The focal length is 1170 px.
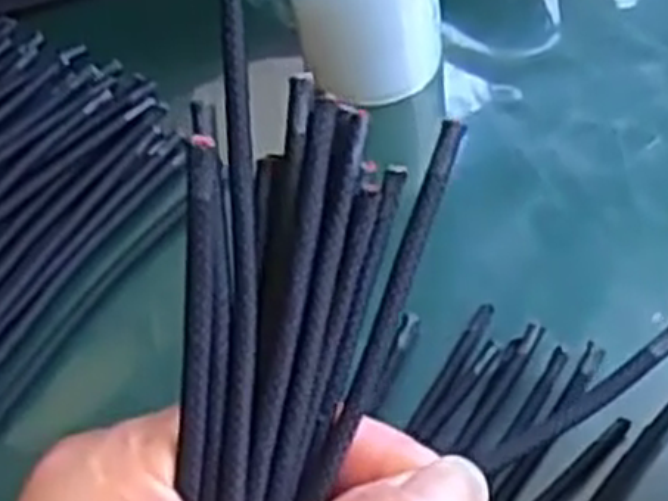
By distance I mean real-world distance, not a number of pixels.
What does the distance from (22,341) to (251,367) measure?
148 millimetres

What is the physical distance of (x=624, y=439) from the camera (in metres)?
0.294

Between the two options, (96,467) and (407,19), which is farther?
(407,19)

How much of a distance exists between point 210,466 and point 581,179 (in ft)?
0.614

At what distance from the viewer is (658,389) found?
301 millimetres

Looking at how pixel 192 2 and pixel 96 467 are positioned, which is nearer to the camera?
pixel 96 467

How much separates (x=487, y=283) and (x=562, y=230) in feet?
0.099

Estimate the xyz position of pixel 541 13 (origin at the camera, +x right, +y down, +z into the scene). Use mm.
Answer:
(71, -81, 401)

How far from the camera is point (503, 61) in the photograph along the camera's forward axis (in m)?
0.390

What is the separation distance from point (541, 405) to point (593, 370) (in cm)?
1.8

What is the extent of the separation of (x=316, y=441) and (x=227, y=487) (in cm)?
1.9

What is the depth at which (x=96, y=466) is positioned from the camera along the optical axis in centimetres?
20.1

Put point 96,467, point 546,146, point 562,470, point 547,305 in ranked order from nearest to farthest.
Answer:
point 96,467 → point 562,470 → point 547,305 → point 546,146

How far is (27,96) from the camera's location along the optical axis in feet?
1.272

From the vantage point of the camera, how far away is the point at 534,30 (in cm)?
39.8

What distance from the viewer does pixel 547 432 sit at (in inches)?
11.69

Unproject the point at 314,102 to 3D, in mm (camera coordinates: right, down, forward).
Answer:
(-3, -26, 212)

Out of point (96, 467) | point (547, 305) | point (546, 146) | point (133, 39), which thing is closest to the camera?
point (96, 467)

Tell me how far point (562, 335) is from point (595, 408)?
24mm

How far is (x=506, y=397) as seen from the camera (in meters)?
0.304

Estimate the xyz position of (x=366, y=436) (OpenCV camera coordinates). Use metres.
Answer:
(0.006, 0.035, 0.219)

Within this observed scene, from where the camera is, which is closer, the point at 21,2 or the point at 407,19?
the point at 407,19

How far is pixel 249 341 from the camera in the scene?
0.685 ft
